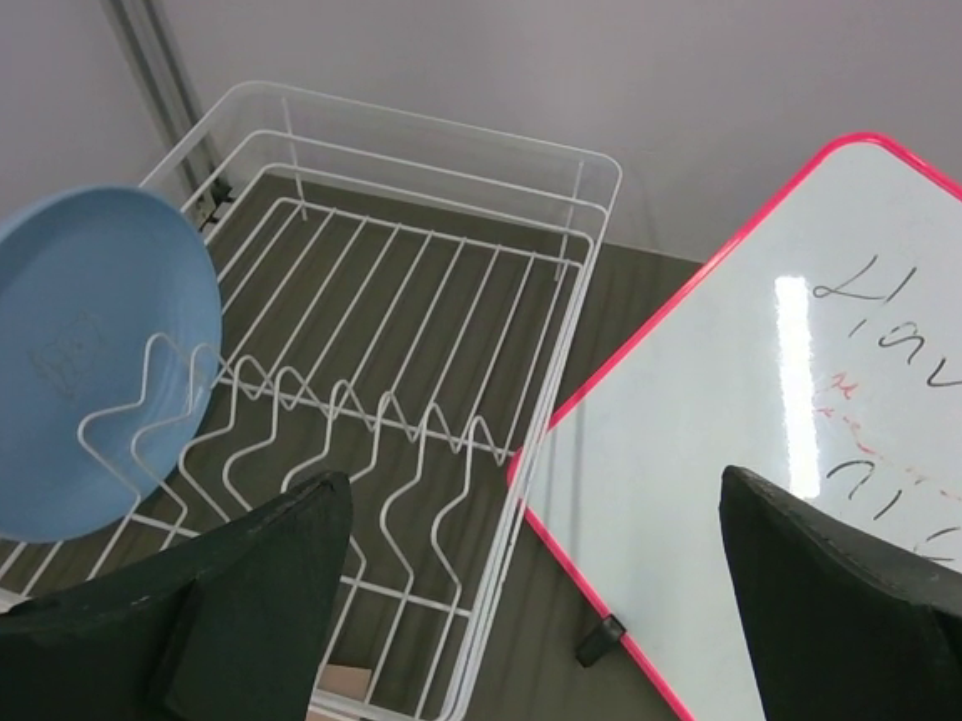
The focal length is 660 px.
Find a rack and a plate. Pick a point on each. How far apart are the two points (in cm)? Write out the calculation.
Rack: at (487, 250), depth ≈ 56.4 cm
Plate: at (86, 367), depth ≈ 36.8 cm
Offset in the image plane ≈ 24.3 cm
Depth offset = 56.4 − 36.8 = 19.6 cm
Total distance = √(offset in the image plane² + depth offset²) = √(24.3² + 19.6²) = 31.2 cm
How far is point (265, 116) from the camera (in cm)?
55.8
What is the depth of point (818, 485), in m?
0.343
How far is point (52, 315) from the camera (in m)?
0.340
